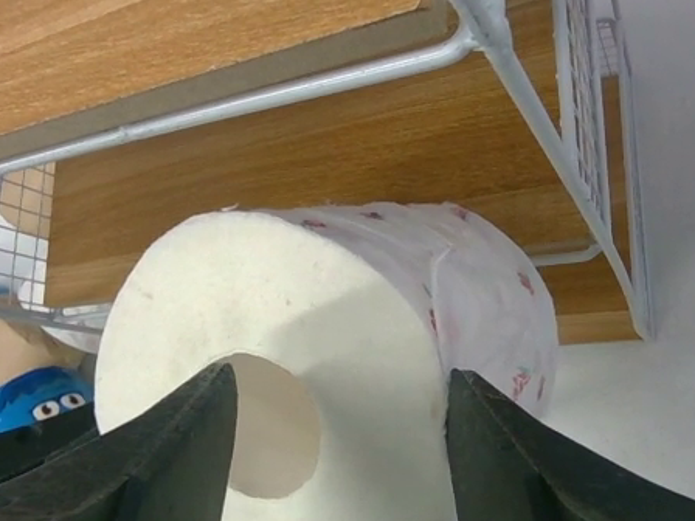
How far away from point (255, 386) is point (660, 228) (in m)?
0.385

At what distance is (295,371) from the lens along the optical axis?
158mm

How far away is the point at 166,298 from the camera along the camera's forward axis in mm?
173

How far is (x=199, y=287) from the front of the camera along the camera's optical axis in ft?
0.550

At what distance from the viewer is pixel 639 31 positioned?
1.628 ft

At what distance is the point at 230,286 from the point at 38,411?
19.45 inches

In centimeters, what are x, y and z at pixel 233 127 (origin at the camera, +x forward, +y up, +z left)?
(32.7, 6.3, 5.5)

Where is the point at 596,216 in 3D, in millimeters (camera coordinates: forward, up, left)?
(193, 13, -71)

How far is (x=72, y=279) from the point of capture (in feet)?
1.186

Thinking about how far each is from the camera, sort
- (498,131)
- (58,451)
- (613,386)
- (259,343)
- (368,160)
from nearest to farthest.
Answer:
(259,343) < (58,451) < (498,131) < (368,160) < (613,386)

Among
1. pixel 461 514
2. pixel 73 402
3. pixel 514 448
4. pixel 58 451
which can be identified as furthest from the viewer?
pixel 73 402

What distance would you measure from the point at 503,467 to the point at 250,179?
0.241 m

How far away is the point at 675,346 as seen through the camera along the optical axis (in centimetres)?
44.2

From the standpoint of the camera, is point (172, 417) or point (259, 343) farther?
point (259, 343)

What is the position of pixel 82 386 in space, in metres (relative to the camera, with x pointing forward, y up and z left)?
(0.629, -0.119, 0.249)

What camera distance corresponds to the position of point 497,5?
0.104m

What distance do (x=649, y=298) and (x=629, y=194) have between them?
0.236ft

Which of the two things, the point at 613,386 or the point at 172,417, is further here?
the point at 613,386

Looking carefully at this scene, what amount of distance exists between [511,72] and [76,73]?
8.0 cm

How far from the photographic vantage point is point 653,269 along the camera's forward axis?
0.458m

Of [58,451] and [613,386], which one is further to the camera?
[613,386]

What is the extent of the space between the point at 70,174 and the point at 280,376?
27.1 cm

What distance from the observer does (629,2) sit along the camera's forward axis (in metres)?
0.505
